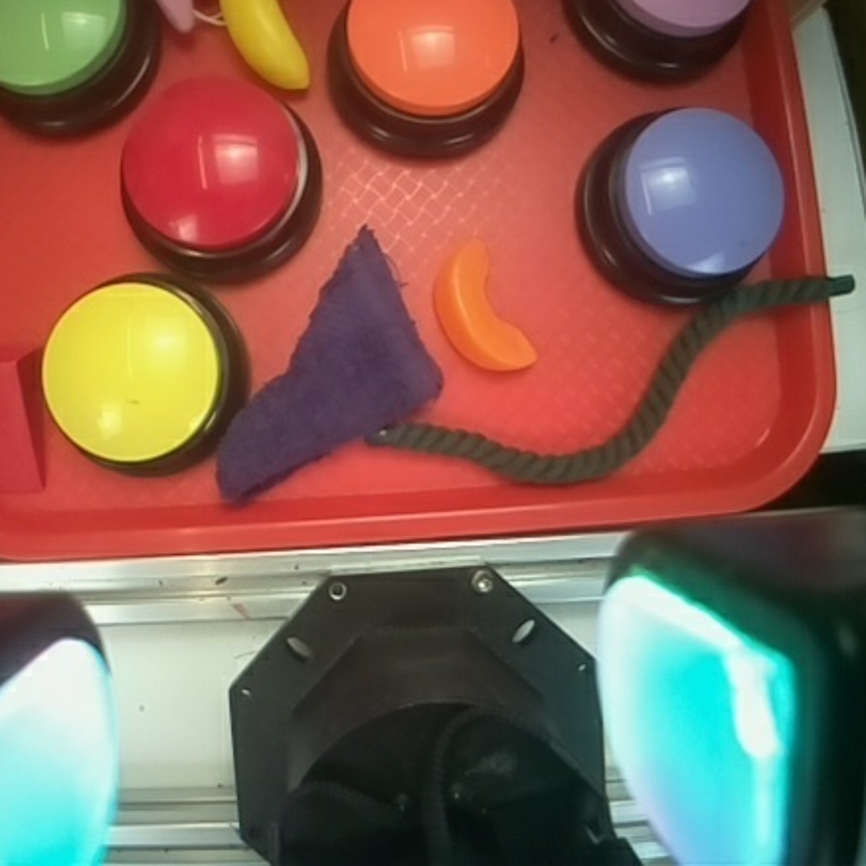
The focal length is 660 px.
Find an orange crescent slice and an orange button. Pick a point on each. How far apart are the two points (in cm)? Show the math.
Orange crescent slice: at (479, 311), depth ≈ 28.2 cm
Orange button: at (433, 36), depth ≈ 26.3 cm
Offset across the image ≈ 11.3 cm
Depth offset = 28.2 − 26.3 = 1.9 cm
Distance = √(offset across the image² + depth offset²) = √(11.3² + 1.9²) = 11.5 cm
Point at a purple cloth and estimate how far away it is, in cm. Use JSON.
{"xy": [339, 372], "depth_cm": 28.3}
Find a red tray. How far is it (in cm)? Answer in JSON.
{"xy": [22, 511], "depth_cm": 30.3}
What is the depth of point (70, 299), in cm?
30.1
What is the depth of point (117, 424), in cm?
26.6
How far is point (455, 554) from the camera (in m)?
0.289
